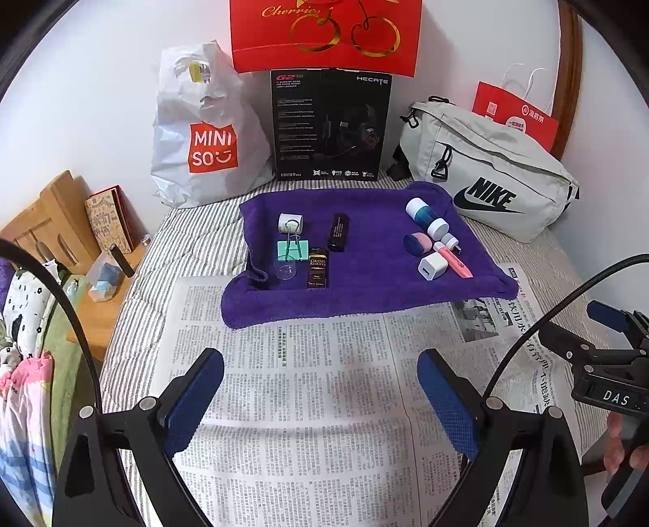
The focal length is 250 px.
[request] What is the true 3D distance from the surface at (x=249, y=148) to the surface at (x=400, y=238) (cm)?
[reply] About 28.9 centimeters
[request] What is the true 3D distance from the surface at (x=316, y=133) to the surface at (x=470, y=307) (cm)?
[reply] About 38.6 centimeters
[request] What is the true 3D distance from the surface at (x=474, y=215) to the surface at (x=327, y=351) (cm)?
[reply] About 37.8 centimeters
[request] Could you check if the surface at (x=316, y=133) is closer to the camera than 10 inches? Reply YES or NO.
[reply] NO
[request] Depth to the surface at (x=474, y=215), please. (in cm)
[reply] About 39.9 centimeters
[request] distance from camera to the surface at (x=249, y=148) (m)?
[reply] About 0.366 meters
